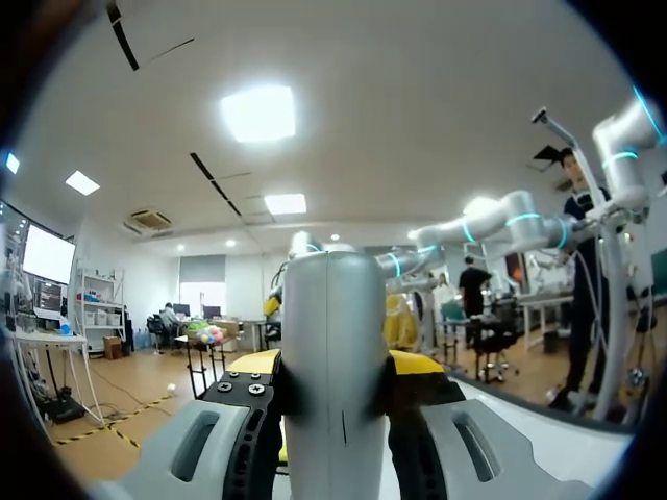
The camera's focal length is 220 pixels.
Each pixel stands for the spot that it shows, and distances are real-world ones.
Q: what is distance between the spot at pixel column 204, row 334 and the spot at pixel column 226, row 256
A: about 3471 mm
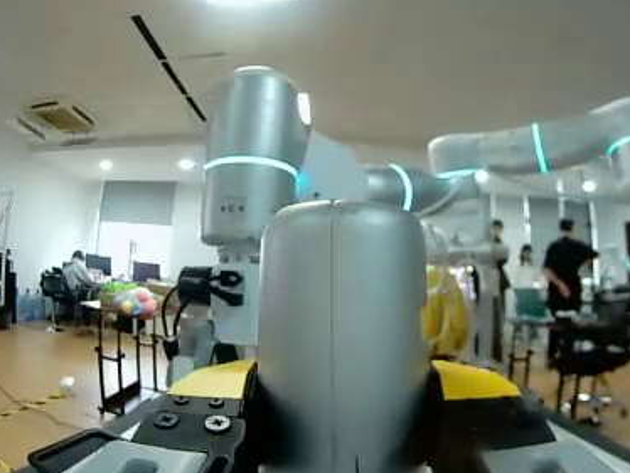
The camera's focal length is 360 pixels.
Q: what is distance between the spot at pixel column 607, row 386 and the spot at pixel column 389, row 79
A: about 3100 mm
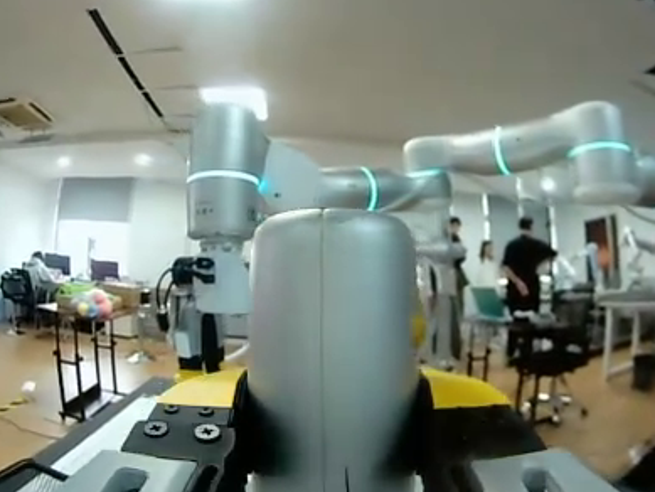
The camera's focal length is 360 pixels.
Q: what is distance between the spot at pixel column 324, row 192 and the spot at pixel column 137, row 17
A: about 2243 mm
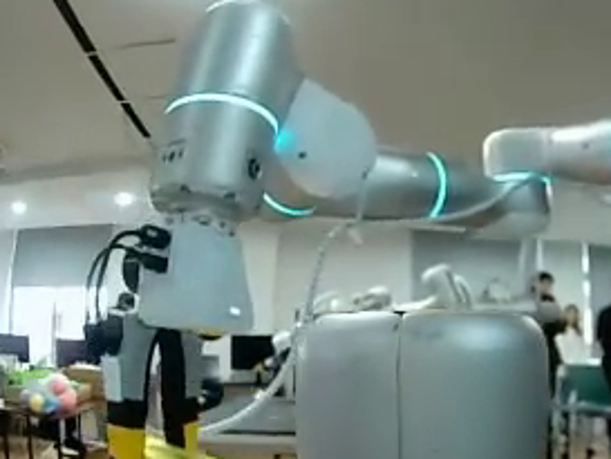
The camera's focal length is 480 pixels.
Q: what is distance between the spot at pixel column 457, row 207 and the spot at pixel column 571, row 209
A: about 4369 mm
